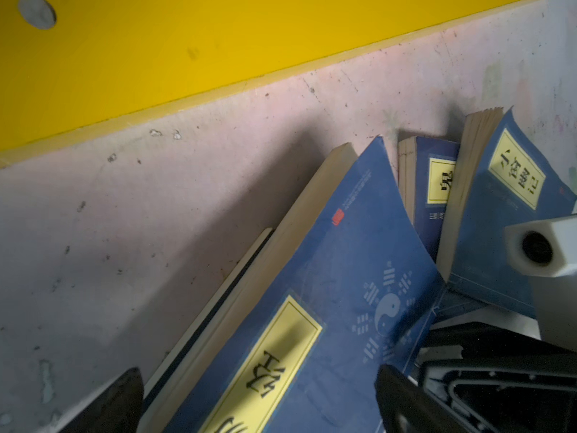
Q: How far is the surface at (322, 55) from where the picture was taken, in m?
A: Approximately 0.144m.
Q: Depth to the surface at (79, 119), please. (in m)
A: The surface at (79, 119) sits about 0.083m away.
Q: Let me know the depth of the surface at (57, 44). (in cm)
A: 8.1cm or so.
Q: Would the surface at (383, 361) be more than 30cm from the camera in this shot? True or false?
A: false
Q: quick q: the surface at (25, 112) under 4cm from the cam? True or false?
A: false
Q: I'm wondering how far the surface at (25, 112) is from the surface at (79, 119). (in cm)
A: About 1.5cm, straight-line.
